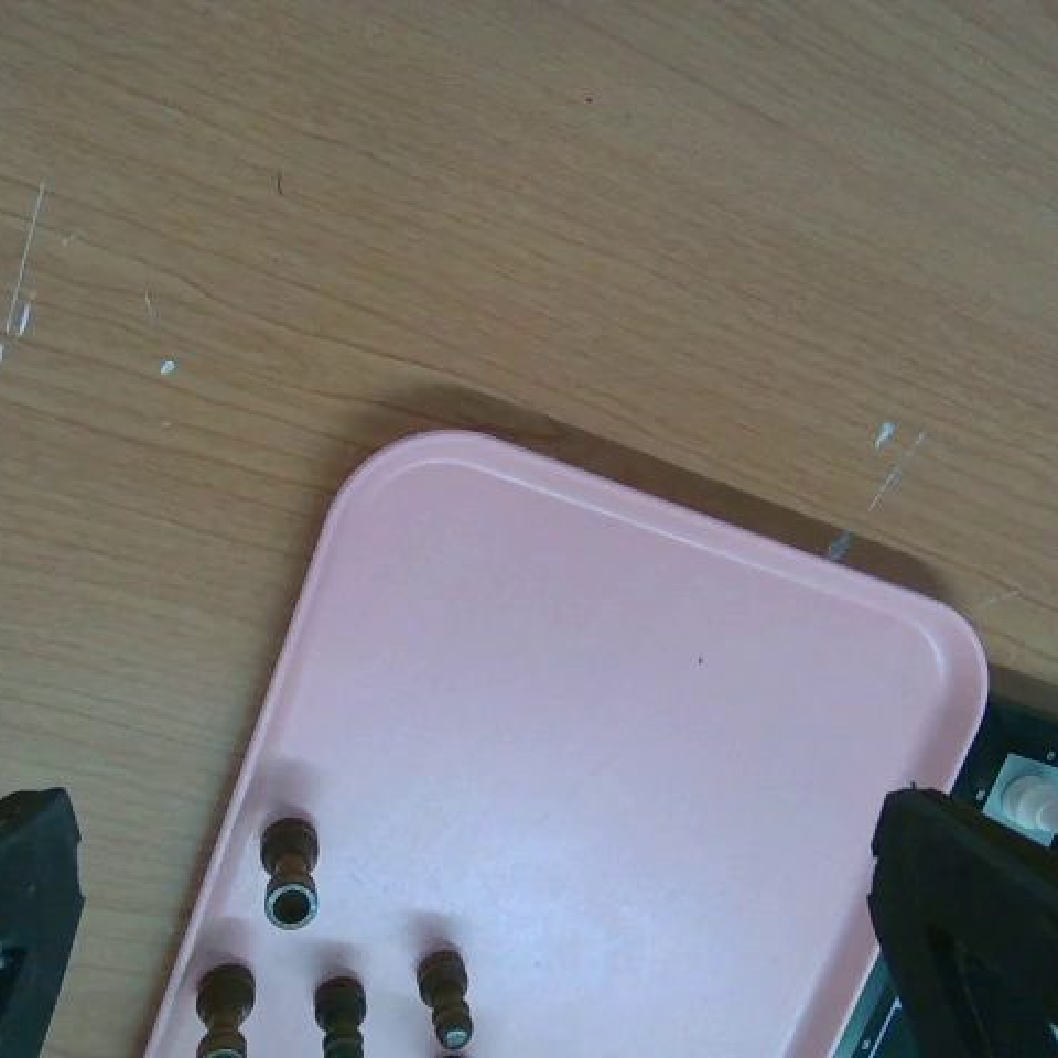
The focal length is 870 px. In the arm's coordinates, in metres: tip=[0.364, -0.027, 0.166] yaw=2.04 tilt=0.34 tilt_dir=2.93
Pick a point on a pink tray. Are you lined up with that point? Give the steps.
Pink tray: at (589, 728)
Spot straight below the gripper: (357, 569)
Offset right in the picture: about 0.070 m
Offset up in the picture: about -0.052 m
Picture right, in the arm's axes = (cos(yaw), sin(yaw)) = (cos(2.04), sin(2.04)) = (-0.452, 0.892)
Picture up, in the arm's axes = (-sin(yaw), cos(yaw)) = (-0.892, -0.452)
Move = offset right * picture right + offset up * picture up = 0.070 * (-0.452, 0.892) + (-0.052) * (-0.892, -0.452) = (0.015, 0.086) m
Target = tip + move = (0.364, -0.027) + (0.015, 0.086) = (0.379, 0.059) m
Distance to move = sqrt(0.015^2 + 0.086^2) = 0.087 m
Lined up (within 0.02 m)? 0.087 >= 0.02, so no
